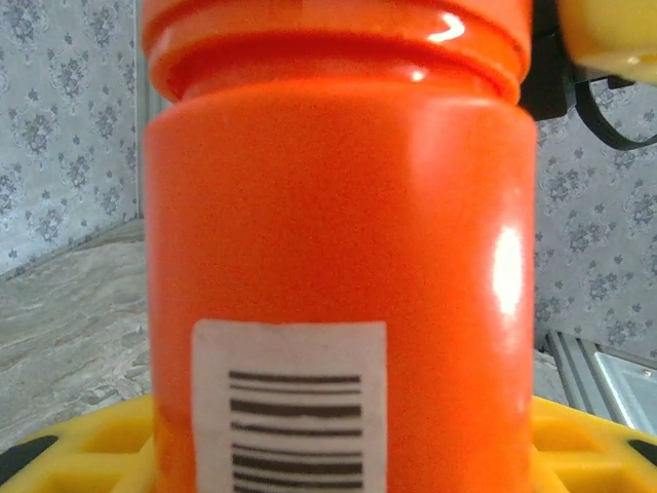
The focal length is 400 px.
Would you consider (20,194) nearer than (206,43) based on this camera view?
No

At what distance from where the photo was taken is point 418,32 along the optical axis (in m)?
0.045

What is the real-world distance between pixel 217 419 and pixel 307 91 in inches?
1.53

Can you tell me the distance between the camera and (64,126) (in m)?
0.538

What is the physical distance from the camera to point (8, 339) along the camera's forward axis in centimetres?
41.7

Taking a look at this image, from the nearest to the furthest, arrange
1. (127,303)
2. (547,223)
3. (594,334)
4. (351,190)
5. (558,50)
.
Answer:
1. (351,190)
2. (558,50)
3. (127,303)
4. (547,223)
5. (594,334)

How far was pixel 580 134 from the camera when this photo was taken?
0.513m

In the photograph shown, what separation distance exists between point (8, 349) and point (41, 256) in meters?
0.195

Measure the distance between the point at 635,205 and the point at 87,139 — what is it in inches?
30.33

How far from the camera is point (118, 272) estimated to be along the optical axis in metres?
0.555

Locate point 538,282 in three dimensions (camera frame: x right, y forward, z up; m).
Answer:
(0.324, 0.633, -0.057)

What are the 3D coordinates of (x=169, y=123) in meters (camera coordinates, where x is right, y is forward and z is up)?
(-0.019, 0.047, 0.014)

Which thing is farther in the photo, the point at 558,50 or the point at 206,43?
the point at 558,50

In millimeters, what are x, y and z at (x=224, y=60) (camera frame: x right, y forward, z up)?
(-13, 47, 22)

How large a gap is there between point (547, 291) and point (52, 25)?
0.775m

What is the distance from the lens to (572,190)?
1.851 ft

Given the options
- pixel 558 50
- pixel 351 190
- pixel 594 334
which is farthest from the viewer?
pixel 594 334

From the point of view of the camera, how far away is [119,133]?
2.089 ft

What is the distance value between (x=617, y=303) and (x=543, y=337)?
12.0cm

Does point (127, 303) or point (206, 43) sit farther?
point (127, 303)

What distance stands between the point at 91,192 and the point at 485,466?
700 mm

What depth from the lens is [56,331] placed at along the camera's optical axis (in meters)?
0.440

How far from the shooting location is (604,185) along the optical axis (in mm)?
539
